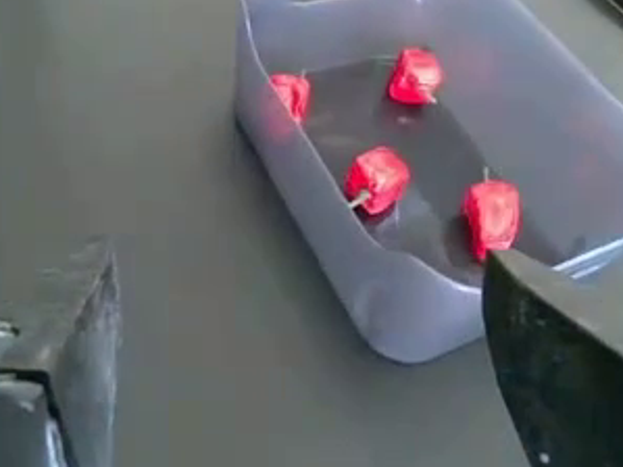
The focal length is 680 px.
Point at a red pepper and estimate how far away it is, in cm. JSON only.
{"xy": [378, 176], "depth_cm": 33.6}
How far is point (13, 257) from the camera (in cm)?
30.3
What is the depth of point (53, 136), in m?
0.350
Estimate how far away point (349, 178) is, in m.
0.350
